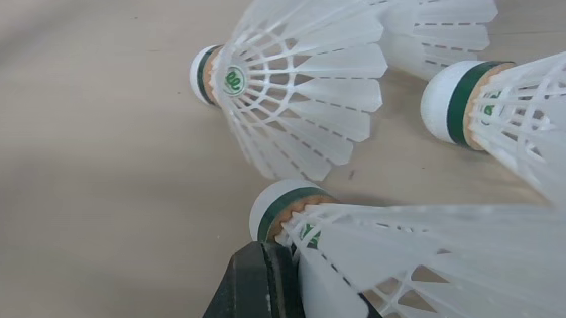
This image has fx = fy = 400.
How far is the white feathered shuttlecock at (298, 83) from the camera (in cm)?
14.3
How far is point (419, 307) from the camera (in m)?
0.090
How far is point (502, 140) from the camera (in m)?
0.118
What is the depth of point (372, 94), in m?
0.141
